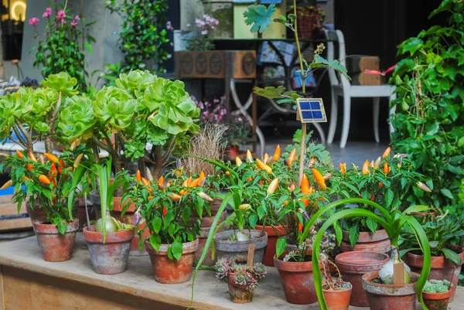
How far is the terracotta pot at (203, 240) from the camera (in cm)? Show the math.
Edges: (225, 212), (194, 265)
Actual size ≈ 25.1 cm
Size in the image = √((225 - 194)² + (265 - 212)²) = 61 px
Focal length ≈ 710 px
Depth = focal length × actual size / size in the image = 710 × 25.1 / 61 = 292.1 cm
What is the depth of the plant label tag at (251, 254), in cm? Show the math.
Edges: (252, 243), (249, 266)
Actual size ≈ 8.1 cm
Size in the image = √((252 - 249)² + (266 - 243)²) = 23 px
Depth = focal length × actual size / size in the image = 710 × 8.1 / 23 = 250.0 cm
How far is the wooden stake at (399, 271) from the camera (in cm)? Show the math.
Edges: (399, 261), (399, 284)
Actual size ≈ 7.2 cm
Size in the image = 284 - 261 = 23 px
Depth = focal length × actual size / size in the image = 710 × 7.2 / 23 = 222.3 cm
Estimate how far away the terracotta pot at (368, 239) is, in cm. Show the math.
Edges: (341, 243), (390, 245)
Actual size ≈ 17.9 cm
Size in the image = √((390 - 341)² + (245 - 243)²) = 49 px
Depth = focal length × actual size / size in the image = 710 × 17.9 / 49 = 259.4 cm
